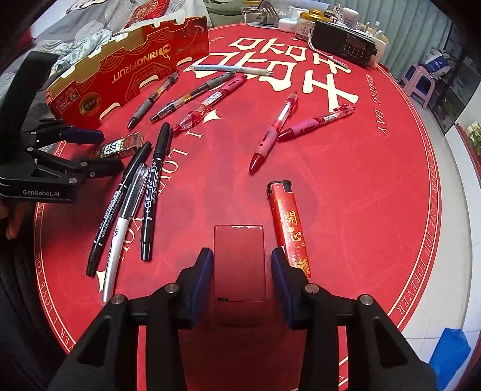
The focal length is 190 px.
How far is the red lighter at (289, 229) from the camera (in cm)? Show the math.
Physical size ≈ 1.9 cm
Opposite edges: (275, 233), (301, 227)
Size in pixels = sqrt((301 - 275)^2 + (233 - 227)^2) = 27 px
Depth = focal length * physical size / size in pixels = 190 * 1.9 / 27 = 13.4 cm
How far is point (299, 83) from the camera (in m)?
0.222
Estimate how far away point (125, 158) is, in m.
0.165
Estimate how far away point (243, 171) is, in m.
0.156
